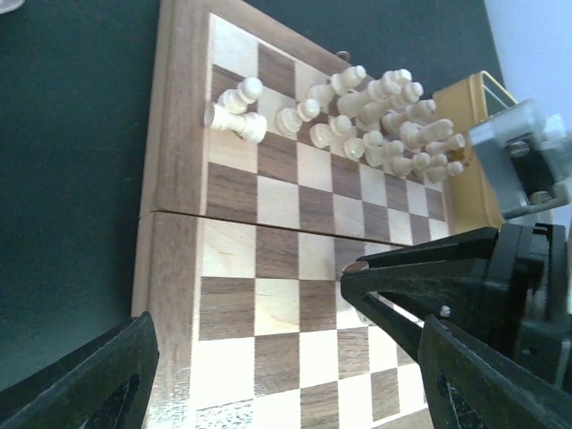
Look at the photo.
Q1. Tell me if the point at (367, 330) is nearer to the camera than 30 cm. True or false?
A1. true

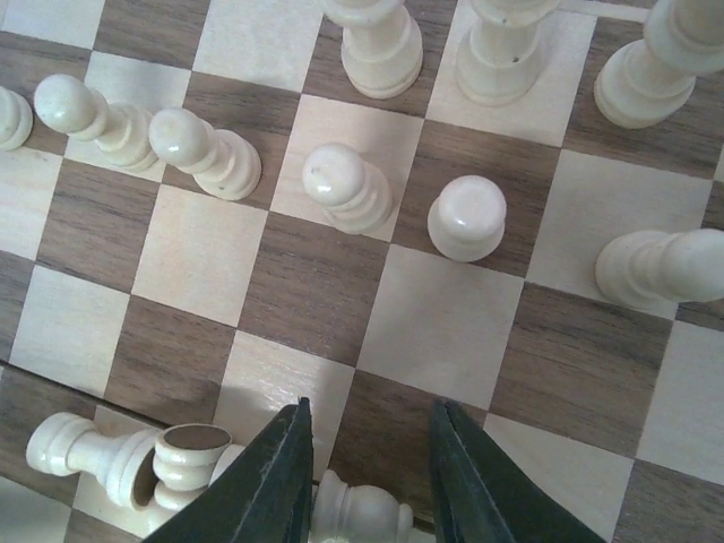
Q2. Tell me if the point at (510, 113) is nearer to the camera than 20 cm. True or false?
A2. true

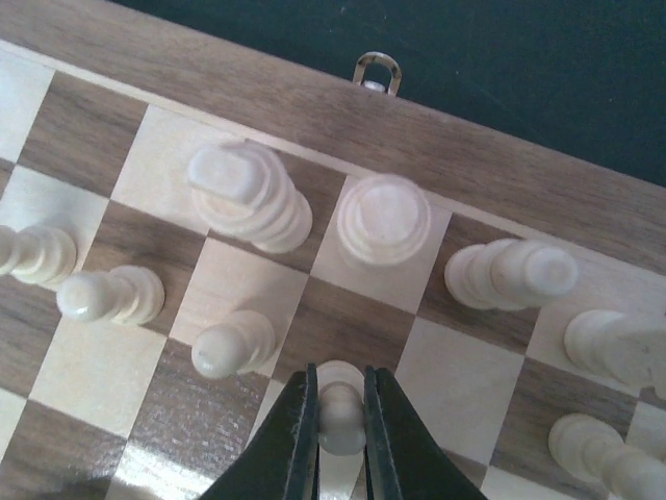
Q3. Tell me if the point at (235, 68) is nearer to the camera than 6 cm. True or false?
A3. false

